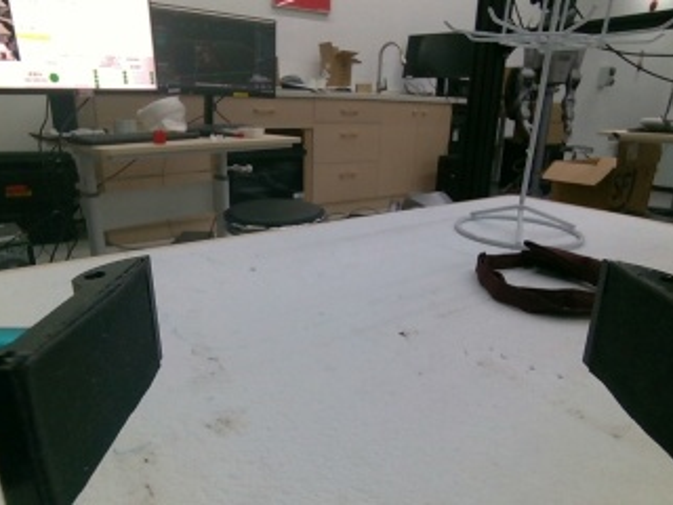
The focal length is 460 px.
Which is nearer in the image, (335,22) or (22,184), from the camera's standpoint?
(22,184)

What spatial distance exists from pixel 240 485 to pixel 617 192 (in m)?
2.56

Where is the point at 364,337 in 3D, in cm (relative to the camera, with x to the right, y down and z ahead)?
(1.9, 5.6, 30.1)

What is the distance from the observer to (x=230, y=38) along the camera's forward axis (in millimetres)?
1858

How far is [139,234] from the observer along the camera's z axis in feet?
5.99

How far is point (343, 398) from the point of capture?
0.755ft

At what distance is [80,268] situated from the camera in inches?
15.92

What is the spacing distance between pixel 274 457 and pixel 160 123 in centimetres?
174.6

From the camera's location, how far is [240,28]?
1.87 metres

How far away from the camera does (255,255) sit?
471 millimetres

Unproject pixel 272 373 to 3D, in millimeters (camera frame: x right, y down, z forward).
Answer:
(-35, 66, 250)

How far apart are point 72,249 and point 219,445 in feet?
7.17

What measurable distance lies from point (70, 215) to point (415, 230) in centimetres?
194.8

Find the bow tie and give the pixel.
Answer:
(535, 280)

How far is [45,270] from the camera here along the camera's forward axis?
15.60 inches

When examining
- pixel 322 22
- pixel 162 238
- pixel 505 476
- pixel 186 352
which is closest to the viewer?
pixel 505 476

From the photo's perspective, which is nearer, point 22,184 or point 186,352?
point 186,352

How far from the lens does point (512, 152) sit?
8.971ft
